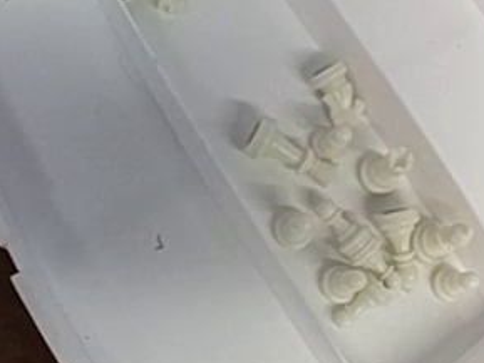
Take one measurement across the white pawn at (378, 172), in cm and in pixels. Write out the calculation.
Real size: about 2.3 cm
Edge pixels: (357, 175), (410, 168)
Size in pixels = sqrt((410 - 357)^2 + (175 - 168)^2) = 53 px
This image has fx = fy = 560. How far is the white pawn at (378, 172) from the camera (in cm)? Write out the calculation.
Depth = focal length * real size / size in pixels = 560 * 2.3 / 53 = 24.3 cm
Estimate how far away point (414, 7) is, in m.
0.282
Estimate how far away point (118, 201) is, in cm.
22.1
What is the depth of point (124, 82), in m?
0.236
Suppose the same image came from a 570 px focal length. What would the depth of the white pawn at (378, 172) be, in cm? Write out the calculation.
Depth = focal length * real size / size in pixels = 570 * 2.3 / 53 = 24.7 cm
